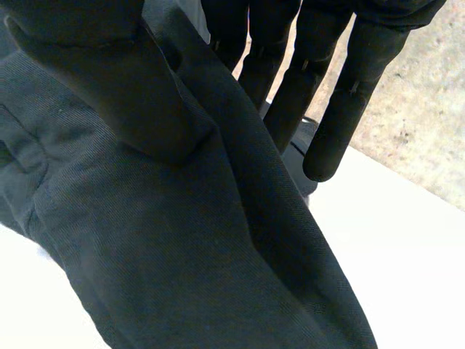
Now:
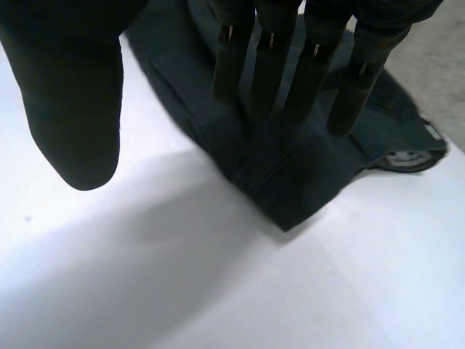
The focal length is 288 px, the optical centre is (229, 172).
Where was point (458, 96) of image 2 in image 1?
[400, 138]
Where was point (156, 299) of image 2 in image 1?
out of view
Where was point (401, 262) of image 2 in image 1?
out of view
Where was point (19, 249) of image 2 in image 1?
out of view
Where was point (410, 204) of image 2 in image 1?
[408, 294]
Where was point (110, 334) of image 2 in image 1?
out of view
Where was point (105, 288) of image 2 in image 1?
out of view
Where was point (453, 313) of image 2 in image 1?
out of view
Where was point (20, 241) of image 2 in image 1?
out of view
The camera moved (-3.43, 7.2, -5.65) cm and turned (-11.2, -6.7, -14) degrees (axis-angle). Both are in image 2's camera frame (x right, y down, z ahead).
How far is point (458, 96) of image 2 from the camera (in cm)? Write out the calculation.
Match in image 1: (400, 138)
Lens distortion: small
Without the rotation = (400, 138) rotated by (11.2, 6.7, 14) degrees = (466, 127)
Shift in y = 127 − 96 = 31 px
Pixels from centre = 127 − 172 = -45 px
Depth = (focal length × move down − pixels from centre × move ahead) / shift = (288 × 7.2 − (-45) × (-5.65)) / 31 = (2073.6 − 254.25) / 31 = 1819.35 / 31 = 58.7 cm
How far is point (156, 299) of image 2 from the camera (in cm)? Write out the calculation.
Match in image 1: out of view, so can't triangulate
Depth ≈ 16.7 cm
